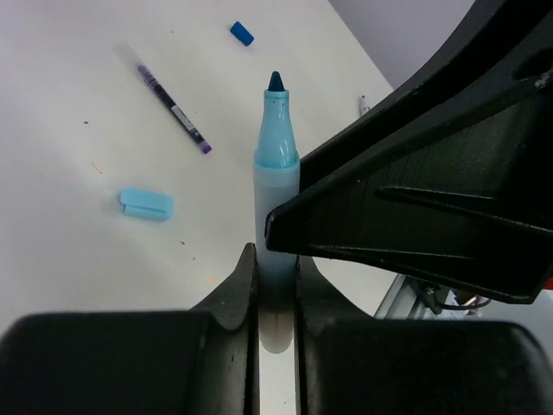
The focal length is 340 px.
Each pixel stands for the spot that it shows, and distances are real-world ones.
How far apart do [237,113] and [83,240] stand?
0.227 meters

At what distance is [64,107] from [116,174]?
0.240 feet

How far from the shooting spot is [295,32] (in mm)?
555

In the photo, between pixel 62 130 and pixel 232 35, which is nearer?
pixel 62 130

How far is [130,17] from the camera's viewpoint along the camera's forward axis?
1.224 ft

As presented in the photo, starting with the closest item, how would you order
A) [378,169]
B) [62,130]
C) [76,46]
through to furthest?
[378,169], [62,130], [76,46]

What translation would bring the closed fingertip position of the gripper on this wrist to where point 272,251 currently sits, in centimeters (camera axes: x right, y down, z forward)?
(-0.1, -0.5, -4.2)

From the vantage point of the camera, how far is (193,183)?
13.31 inches

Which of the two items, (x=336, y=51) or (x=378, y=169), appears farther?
(x=336, y=51)

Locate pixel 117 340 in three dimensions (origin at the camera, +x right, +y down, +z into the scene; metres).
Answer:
(-0.016, 0.013, 0.033)

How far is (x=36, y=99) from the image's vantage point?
0.928 ft

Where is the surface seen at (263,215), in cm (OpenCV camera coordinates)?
(-0.5, 0.2, 10.7)

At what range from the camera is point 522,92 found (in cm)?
7.8

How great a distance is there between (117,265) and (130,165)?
0.307 ft

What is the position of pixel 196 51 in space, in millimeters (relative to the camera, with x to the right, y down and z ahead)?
(-103, -193, 410)

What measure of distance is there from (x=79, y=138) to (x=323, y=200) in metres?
0.276

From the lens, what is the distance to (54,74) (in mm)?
300

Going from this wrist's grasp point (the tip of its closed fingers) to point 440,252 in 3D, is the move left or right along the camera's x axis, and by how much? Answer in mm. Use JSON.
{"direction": "right", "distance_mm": 52}

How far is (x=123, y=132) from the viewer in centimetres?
31.6

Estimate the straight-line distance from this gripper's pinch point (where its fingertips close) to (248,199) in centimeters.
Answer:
22.6

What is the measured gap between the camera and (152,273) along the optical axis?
0.284m

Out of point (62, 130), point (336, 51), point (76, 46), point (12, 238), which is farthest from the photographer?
point (336, 51)

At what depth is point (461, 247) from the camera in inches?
4.13

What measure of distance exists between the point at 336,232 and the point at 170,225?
0.237 meters

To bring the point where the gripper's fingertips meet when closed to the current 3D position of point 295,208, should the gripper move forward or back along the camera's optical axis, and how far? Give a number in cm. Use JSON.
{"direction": "back", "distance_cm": 5.0}

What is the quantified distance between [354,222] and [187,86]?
0.340 meters

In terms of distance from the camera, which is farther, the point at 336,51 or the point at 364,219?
the point at 336,51
